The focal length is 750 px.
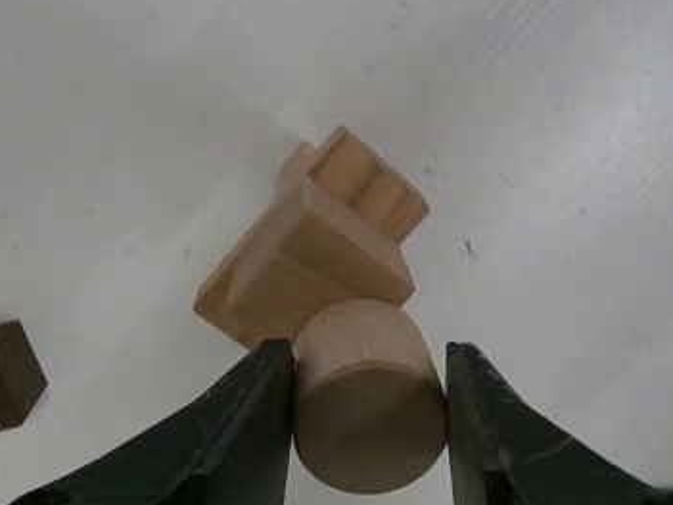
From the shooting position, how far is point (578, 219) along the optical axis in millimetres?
282

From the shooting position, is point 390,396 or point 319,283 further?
point 319,283

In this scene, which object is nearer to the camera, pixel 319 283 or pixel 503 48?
pixel 319 283

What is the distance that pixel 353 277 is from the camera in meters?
0.17

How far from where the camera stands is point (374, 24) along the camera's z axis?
10.12 inches

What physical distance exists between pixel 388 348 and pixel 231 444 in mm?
49

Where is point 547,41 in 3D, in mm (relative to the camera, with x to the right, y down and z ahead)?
(74, -74, 260)

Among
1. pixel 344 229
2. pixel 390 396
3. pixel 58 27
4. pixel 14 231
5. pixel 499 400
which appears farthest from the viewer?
pixel 14 231

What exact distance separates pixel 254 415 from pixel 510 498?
4.8cm

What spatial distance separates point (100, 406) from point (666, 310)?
0.23 meters

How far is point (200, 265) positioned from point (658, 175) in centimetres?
17.6

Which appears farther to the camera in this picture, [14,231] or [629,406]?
[629,406]

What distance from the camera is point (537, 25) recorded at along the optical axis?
0.848ft

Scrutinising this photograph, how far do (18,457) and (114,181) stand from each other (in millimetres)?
123

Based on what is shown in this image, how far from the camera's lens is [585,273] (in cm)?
29.0

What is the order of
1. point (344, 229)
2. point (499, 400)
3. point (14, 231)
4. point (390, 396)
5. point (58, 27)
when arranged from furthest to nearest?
point (14, 231)
point (58, 27)
point (344, 229)
point (390, 396)
point (499, 400)

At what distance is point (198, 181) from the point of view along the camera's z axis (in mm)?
273

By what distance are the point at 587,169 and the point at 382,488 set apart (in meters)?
0.18

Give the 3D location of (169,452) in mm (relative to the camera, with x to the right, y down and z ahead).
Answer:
(-20, 24, 91)

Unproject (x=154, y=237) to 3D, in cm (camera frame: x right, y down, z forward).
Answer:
(-6.6, -0.5, 27.9)

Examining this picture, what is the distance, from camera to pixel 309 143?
26.9 cm

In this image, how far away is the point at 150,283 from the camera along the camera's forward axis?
285mm

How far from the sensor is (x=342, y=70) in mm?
261
